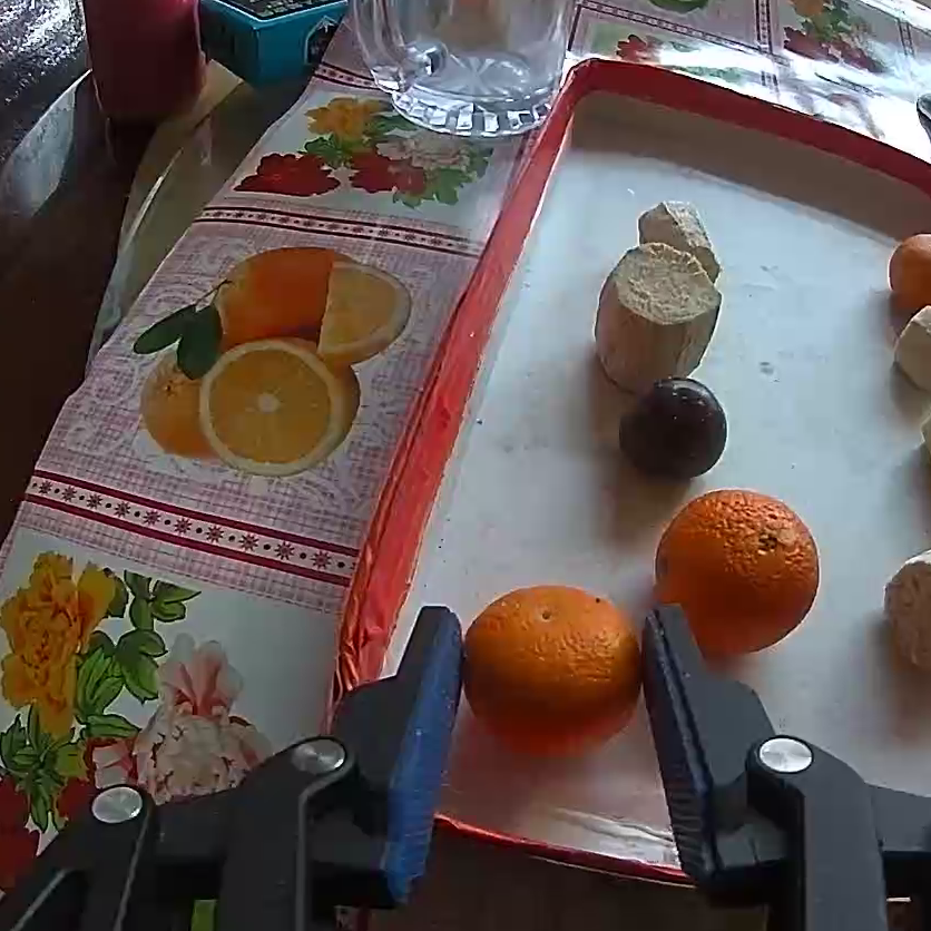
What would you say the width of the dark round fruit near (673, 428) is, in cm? 2.6 centimeters.
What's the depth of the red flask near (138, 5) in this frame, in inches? 10.3 inches.
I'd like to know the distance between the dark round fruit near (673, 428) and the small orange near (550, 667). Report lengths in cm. 7.5 centimeters.
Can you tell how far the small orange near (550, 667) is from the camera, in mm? 109 millimeters.
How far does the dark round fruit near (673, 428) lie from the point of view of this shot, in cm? 16.4 centimeters.
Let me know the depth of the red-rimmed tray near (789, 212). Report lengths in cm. 26.9 centimeters.
